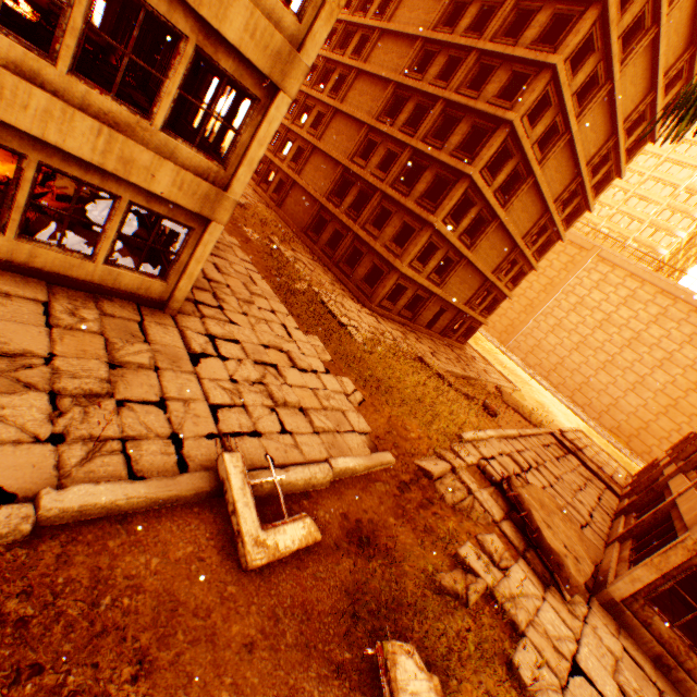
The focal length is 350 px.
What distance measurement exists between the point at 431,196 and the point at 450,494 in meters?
23.4

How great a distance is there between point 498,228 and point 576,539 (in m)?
20.0

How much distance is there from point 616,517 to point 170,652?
1959 centimetres

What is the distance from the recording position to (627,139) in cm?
2516

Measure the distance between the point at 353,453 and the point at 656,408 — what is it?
5031 centimetres

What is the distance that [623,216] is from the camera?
55.5m

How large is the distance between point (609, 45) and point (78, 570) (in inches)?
1115

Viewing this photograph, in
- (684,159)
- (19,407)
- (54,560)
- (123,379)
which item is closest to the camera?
(54,560)

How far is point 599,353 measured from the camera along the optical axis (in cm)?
4688

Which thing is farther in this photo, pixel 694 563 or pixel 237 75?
pixel 694 563

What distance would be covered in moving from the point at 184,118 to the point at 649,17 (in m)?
24.9

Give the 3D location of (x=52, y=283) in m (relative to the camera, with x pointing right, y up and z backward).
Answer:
(-6.08, 1.33, -7.17)

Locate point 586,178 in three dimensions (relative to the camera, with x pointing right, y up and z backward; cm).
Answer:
(1708, 1223, -2502)

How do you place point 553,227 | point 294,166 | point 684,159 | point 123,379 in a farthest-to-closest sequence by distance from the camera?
point 684,159
point 294,166
point 553,227
point 123,379

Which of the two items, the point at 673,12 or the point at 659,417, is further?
the point at 659,417

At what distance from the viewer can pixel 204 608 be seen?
437cm

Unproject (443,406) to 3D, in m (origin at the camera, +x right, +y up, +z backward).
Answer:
(3.61, -2.21, -13.20)

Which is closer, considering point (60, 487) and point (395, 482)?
point (60, 487)

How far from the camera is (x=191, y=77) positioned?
992cm

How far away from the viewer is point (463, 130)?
20.1m

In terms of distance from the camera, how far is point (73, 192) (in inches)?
336

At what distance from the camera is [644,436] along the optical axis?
42.7 meters

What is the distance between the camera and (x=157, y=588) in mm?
4238
